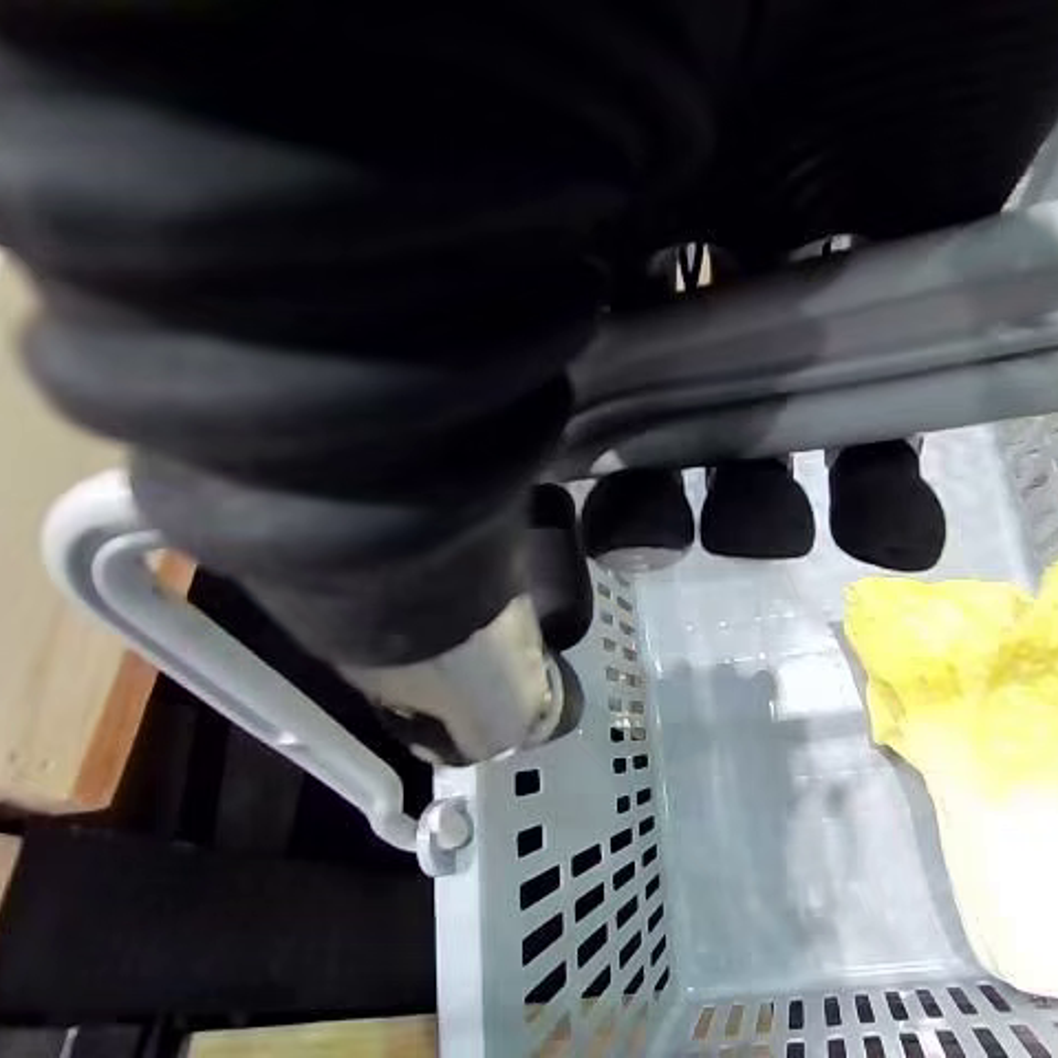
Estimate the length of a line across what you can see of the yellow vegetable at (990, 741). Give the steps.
Real size ≈ 16.1 cm
Opposite edges: (972, 582), (1018, 985)
Apparent size = √((1018 - 972)² + (985 - 582)²) = 406 px
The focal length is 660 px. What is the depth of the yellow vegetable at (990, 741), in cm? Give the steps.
Depth = focal length × real size / apparent size = 660 × 16.1 / 406 = 26.2 cm
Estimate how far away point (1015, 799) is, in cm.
27.0
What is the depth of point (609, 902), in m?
0.248
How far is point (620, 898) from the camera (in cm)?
25.8
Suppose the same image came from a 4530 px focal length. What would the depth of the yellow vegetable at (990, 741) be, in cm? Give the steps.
Depth = focal length × real size / apparent size = 4530 × 16.1 / 406 = 179.6 cm
